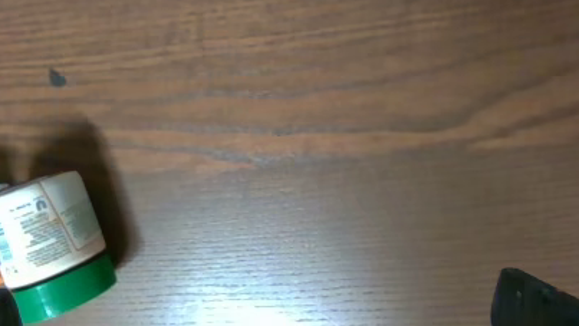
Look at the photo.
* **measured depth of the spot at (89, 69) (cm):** 32.2
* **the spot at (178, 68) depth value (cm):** 31.8
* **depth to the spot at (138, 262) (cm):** 33.3
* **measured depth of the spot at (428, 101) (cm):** 31.0
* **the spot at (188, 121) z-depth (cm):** 32.1
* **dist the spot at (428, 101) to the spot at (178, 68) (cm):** 16.9
